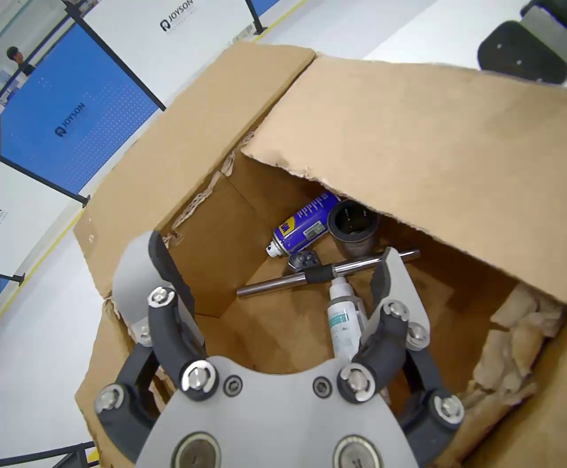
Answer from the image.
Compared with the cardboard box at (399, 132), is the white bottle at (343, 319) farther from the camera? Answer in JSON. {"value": true}
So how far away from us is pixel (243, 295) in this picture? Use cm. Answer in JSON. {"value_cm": 29.3}
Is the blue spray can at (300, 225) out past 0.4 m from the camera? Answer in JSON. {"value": false}
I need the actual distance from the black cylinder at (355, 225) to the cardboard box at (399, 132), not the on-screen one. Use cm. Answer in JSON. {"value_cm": 10.6}
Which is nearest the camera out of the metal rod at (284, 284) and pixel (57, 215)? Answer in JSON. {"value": "metal rod at (284, 284)"}
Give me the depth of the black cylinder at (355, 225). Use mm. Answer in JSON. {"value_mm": 229}
